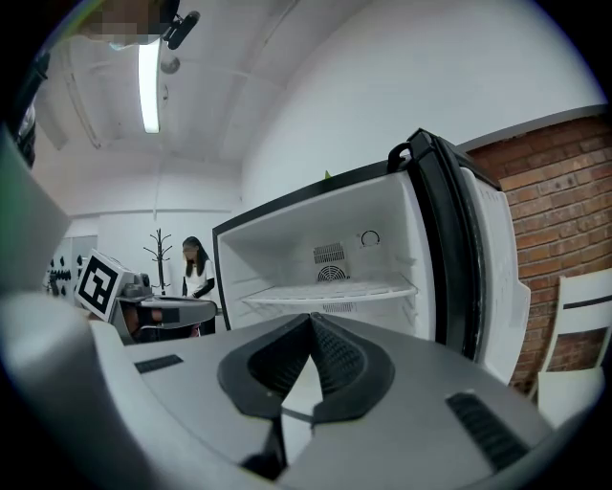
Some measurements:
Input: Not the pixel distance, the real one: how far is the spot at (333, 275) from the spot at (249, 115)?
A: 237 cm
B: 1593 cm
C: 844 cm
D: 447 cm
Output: A
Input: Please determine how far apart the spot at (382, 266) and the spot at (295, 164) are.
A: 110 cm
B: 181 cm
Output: A
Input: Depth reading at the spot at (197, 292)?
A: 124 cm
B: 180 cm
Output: A
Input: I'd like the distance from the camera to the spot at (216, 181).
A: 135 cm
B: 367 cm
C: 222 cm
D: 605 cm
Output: C
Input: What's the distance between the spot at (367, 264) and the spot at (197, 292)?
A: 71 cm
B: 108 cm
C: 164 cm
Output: C
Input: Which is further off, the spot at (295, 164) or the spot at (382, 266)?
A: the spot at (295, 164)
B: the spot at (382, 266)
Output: A
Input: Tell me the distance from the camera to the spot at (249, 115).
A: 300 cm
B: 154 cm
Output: B
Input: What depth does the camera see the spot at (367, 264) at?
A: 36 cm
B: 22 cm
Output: A
